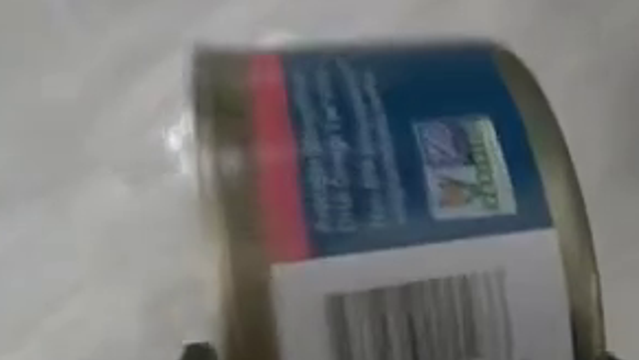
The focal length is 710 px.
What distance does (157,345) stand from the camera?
151 mm

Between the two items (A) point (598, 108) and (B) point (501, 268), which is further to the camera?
(A) point (598, 108)

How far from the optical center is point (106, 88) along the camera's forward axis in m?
0.155

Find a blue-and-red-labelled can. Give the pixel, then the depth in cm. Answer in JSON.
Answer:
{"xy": [389, 299], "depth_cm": 7.4}

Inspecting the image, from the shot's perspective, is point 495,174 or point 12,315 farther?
point 12,315

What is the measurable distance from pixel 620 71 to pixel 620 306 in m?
0.051

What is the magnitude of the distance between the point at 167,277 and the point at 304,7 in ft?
0.212

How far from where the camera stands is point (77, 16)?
0.156 m

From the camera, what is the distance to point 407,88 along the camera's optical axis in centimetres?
8.3

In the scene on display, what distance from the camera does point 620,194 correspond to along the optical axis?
0.503 ft

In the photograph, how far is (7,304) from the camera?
0.497ft

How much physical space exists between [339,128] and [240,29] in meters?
0.083

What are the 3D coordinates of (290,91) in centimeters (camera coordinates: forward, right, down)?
(8.2, -0.3, -1.0)

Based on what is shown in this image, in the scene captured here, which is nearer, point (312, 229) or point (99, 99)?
point (312, 229)

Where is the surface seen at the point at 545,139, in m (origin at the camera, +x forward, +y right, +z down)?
(0.082, 0.026, -0.005)

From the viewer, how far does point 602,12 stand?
0.511 feet

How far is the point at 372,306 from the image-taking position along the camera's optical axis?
7.4 centimetres

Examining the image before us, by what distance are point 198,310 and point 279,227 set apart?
3.32 inches
